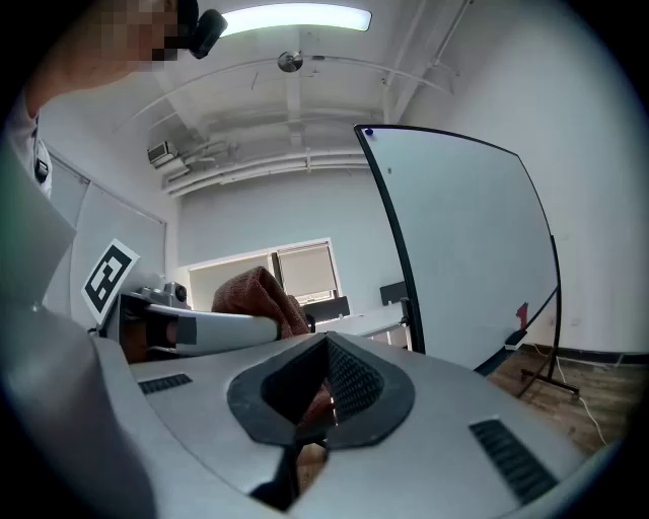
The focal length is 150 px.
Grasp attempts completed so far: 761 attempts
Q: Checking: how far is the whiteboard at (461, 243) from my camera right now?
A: 0.36 metres.
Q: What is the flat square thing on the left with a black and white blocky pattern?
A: It is a printed visual marker, like those used for camera tracking.
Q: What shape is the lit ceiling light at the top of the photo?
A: Long and narrow
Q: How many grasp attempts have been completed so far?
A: So far, 761 grasp attempts have been completed.
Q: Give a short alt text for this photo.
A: Fisheye view of a white-walled room from a gripper
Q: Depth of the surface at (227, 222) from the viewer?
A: 1.89 metres.
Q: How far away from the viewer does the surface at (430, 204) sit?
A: 0.38 metres.
